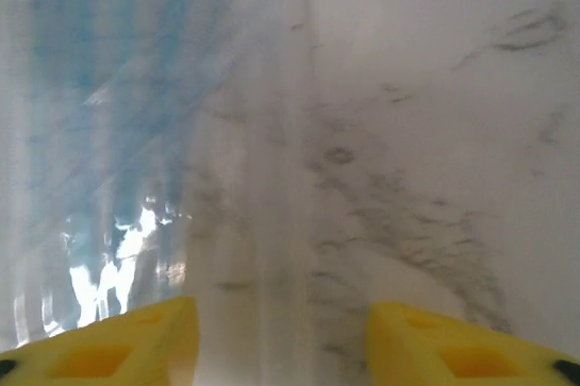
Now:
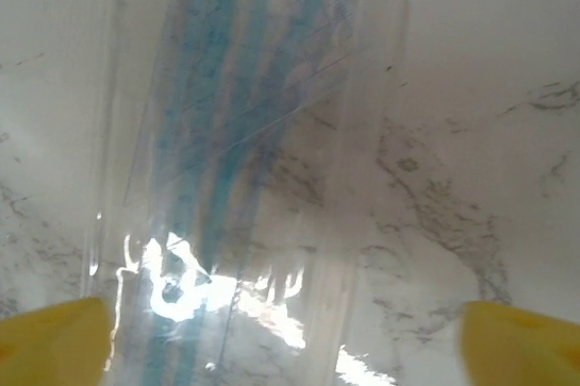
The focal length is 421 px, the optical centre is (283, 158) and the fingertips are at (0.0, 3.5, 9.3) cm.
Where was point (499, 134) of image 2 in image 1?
[458, 95]
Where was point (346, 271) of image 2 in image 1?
[285, 311]
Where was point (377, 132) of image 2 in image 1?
[293, 117]
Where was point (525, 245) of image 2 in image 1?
[520, 247]
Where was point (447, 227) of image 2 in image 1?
[407, 234]
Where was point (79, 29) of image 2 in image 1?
out of view
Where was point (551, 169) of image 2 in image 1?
[540, 135]
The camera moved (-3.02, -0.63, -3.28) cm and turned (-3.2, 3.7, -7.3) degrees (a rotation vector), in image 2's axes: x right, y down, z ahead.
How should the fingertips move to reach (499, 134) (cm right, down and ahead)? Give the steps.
Same point in image 1: (458, 95)
Lens distortion: small
With the camera's turn undone = (458, 95) rotated by (3.2, -3.7, 7.3) degrees = (436, 93)
Parallax in x = 436 - 499 = -63 px
Pixels from centre = 436 - 283 = 153 px
Depth = (focal length * move right - pixels from centre * move ahead) / parallax = (421 * (-3.02) - 153 * (-3.28)) / (-63) = (-1271.42 - (-501.84)) / (-63) = -769.58 / (-63) = 12.2 cm
Right of the camera = (x - centre x) * depth / focal length = (499 - 283) * 12.2 / 421 = 6.3 cm
Down from the camera = (y - centre y) * depth / focal length = (134 - 158) * 12.2 / 421 = -0.7 cm
From the fingertips = (right, down, depth) - fingertips = (6.3, -0.7, 12.2) - (0.0, 3.5, 9.3) = (6.3, -4.2, 2.9) cm
Between the fingers? no
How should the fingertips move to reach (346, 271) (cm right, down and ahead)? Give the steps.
Same point in image 1: (285, 311)
Lens distortion: small
With the camera's turn undone = (285, 311) rotated by (3.2, -3.7, 7.3) degrees = (240, 283)
Parallax in x = 240 - 346 = -106 px
Pixels from centre = 240 - 283 = -43 px
Depth = (focal length * move right - pixels from centre * move ahead) / parallax = (421 * (-3.02) - (-43) * (-3.28)) / (-106) = (-1271.42 - 141.04) / (-106) = -1412.46 / (-106) = 13.3 cm
Right of the camera = (x - centre x) * depth / focal length = (346 - 283) * 13.3 / 421 = 2.0 cm
Down from the camera = (y - centre y) * depth / focal length = (271 - 158) * 13.3 / 421 = 3.6 cm
From the fingertips = (right, down, depth) - fingertips = (2.0, 3.6, 13.3) - (0.0, 3.5, 9.3) = (2.0, 0.1, 4.0) cm
Between the fingers? no
